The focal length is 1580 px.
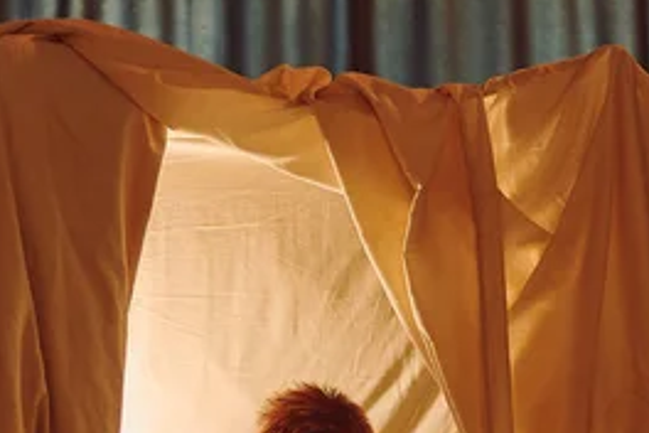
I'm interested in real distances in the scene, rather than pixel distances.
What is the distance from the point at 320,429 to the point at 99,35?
639 mm

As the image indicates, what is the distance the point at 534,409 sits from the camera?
2.11m

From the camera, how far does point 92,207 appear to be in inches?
84.5

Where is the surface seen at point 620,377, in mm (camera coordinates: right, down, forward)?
(393, 214, 2105)

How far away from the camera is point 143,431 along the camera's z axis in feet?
9.37

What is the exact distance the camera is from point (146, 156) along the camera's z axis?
2220 mm

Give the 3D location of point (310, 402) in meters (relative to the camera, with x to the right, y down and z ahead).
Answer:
(-0.02, 0.28, 2.34)

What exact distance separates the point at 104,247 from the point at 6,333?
0.20 m

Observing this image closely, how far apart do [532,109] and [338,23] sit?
226 cm

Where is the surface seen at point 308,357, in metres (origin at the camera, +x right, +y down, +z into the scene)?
(-0.03, 0.25, 2.84)

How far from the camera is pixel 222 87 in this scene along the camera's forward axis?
2.22 meters

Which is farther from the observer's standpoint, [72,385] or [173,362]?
[173,362]

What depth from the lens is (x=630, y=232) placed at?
85.7 inches

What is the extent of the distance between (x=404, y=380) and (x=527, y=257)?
2.21ft

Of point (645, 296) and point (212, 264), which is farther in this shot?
point (212, 264)

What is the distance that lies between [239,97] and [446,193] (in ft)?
1.05

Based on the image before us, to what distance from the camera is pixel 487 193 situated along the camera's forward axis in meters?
2.11

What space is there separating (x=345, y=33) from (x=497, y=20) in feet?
1.42

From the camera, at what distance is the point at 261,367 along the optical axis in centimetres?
284

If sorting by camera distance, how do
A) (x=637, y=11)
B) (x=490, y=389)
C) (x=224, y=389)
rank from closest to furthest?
(x=490, y=389)
(x=224, y=389)
(x=637, y=11)

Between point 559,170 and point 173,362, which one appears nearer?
point 559,170

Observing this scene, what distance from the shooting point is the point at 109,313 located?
212cm

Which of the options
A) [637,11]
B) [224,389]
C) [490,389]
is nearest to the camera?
[490,389]
